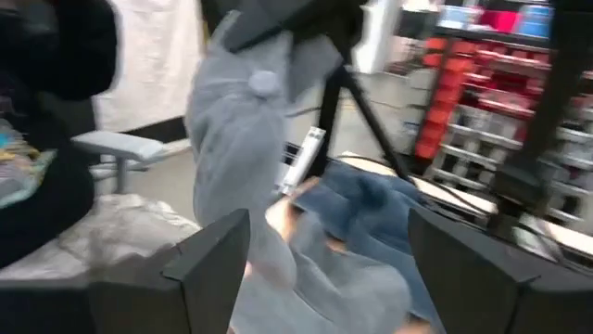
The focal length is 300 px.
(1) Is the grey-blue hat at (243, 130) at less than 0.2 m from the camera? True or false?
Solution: true
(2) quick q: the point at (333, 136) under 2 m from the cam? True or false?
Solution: true
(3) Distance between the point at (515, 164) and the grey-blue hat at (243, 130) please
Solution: about 0.486 m
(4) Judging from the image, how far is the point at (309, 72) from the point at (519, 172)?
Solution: about 0.435 m
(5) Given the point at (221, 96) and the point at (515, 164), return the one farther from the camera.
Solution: the point at (515, 164)
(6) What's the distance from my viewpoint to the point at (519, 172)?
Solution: about 0.463 m
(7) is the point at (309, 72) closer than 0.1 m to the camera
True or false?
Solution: false
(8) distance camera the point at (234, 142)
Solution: about 0.150 m
